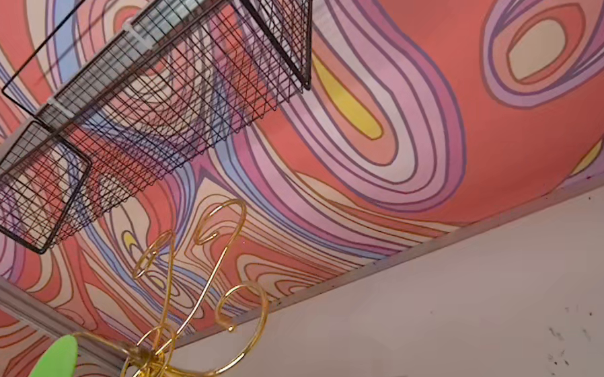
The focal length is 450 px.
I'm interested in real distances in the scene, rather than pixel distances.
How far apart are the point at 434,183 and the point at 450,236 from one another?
8.8cm

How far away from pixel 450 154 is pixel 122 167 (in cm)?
45.7

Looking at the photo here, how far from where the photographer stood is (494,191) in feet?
2.035

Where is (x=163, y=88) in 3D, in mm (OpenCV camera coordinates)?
(-176, -118, 565)

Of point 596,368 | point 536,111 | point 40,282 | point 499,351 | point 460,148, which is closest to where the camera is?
point 596,368

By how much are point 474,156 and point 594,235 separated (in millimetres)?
155

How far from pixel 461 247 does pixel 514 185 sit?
0.103 metres

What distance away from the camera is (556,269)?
525mm

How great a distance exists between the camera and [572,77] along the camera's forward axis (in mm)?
515

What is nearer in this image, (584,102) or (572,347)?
(572,347)

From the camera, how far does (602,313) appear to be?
18.48 inches

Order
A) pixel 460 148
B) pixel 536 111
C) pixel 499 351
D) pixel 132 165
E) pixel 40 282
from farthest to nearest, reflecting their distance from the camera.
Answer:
pixel 40 282 > pixel 132 165 > pixel 460 148 > pixel 536 111 > pixel 499 351

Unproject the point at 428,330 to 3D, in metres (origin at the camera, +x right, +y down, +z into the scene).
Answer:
(0.159, 0.170, 0.574)

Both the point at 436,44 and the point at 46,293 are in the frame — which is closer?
the point at 436,44

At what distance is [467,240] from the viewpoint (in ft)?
2.045

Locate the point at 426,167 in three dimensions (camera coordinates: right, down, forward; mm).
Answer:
(163, -25, 608)

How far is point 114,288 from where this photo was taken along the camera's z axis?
0.844 meters

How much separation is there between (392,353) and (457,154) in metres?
0.255

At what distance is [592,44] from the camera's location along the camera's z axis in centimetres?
49.1

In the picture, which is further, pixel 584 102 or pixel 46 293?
pixel 46 293

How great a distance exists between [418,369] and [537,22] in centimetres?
38.8

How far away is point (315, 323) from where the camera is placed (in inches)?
27.66

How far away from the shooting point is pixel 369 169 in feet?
2.034
